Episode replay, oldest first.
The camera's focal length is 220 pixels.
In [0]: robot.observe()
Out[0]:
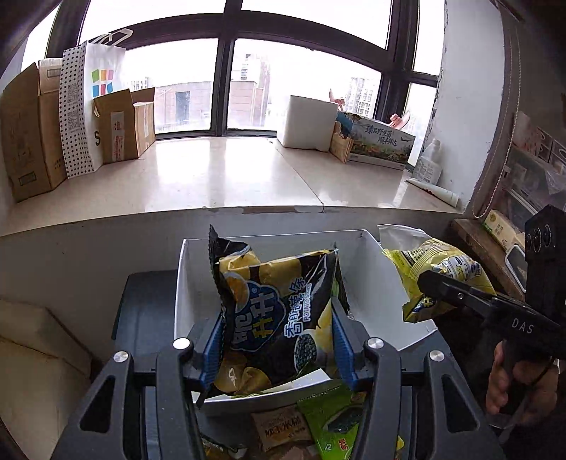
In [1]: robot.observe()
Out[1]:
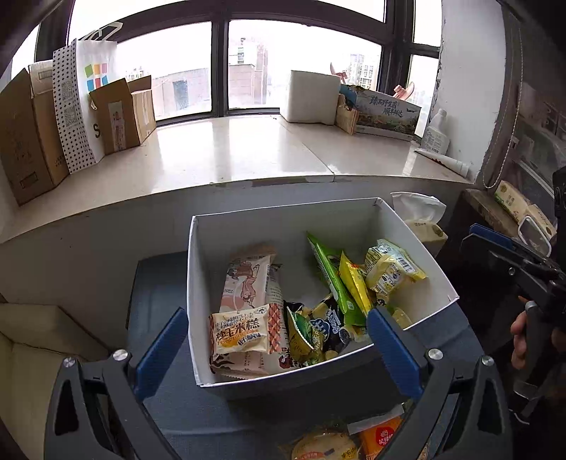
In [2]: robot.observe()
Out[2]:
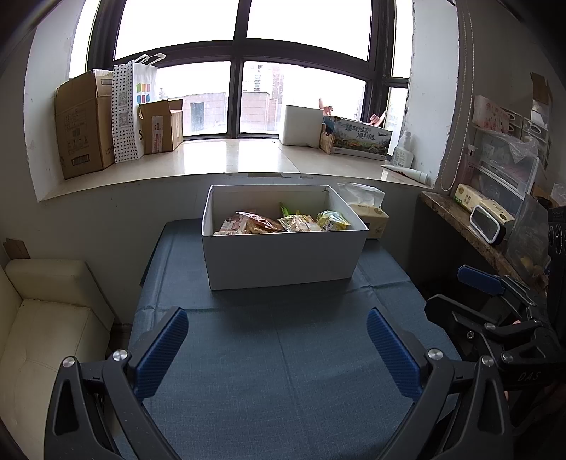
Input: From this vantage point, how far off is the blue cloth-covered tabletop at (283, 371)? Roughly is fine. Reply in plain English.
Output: Roughly 11 inches.
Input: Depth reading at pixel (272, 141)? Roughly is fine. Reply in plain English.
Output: Roughly 36 inches.
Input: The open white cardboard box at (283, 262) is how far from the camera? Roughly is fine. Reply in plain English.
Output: It's 15 inches away.
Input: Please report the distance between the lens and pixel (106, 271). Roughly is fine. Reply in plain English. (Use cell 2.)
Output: I'd estimate 24 inches.
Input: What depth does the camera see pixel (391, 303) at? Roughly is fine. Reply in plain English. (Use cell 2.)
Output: 15 inches or so.
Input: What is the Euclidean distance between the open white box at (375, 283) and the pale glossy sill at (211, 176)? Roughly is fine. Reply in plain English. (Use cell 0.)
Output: Estimated: 15 inches.
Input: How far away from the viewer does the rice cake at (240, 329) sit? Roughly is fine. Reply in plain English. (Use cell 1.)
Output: Roughly 8 inches.
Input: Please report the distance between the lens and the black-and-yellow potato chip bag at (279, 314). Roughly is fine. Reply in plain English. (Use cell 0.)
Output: The black-and-yellow potato chip bag at (279, 314) sits about 4 inches away.
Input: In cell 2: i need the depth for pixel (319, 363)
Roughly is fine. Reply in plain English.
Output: 11 inches from the camera.
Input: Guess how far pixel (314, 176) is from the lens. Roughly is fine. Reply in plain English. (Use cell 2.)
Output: Roughly 22 inches.
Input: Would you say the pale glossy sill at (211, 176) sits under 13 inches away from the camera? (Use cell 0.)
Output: no
